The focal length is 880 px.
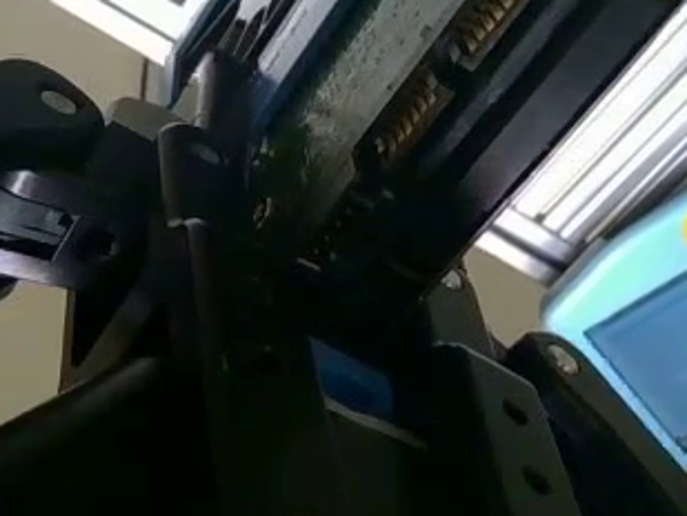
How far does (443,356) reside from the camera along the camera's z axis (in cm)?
10.9

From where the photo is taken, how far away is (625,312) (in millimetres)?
601

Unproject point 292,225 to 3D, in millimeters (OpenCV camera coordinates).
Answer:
(-7, -4, 116)

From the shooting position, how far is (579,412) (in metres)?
0.116

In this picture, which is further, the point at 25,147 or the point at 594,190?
the point at 594,190

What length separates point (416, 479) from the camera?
0.317 feet

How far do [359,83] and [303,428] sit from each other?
51 mm

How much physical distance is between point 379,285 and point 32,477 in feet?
0.181

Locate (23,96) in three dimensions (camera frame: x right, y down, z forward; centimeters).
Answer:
(-3.9, -2.0, 10.3)

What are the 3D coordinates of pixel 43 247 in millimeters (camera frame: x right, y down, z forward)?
(-37, -1, 106)

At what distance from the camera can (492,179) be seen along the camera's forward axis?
0.357ft

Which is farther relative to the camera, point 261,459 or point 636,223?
point 636,223

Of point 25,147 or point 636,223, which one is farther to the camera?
point 636,223

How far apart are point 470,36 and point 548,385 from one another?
0.153ft

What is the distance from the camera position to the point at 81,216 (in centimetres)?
10.6

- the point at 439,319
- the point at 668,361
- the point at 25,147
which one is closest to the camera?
the point at 25,147

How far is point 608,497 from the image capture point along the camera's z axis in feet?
0.362

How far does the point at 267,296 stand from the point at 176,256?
0.011 meters

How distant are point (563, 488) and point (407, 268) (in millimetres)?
33

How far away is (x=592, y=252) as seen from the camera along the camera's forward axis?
0.580 m

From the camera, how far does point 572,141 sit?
0.559m

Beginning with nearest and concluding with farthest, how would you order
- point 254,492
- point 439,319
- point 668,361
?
point 254,492 → point 439,319 → point 668,361
